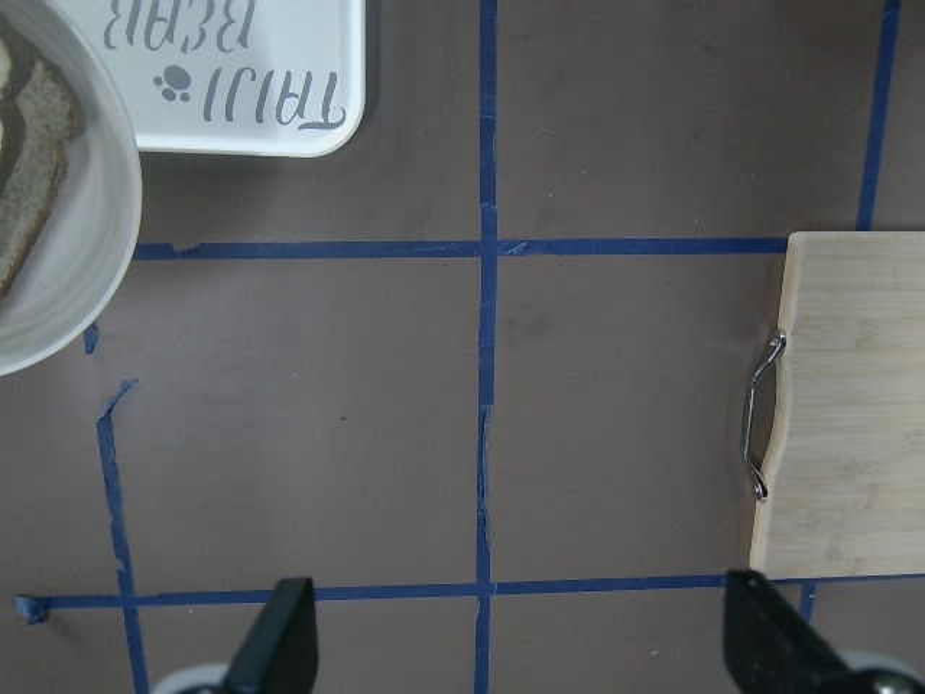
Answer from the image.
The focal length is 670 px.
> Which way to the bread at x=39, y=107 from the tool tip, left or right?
left
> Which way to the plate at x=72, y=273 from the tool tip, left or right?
left
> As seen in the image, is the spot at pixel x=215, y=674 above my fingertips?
no
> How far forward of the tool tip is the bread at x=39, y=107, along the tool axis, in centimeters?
18.8 cm
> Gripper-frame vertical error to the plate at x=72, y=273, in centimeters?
up: 7.4 cm
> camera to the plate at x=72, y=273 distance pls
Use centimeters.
35.8 cm
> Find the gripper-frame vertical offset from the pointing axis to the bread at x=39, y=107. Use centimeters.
up: 15.6 cm
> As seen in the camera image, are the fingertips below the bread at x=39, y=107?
yes
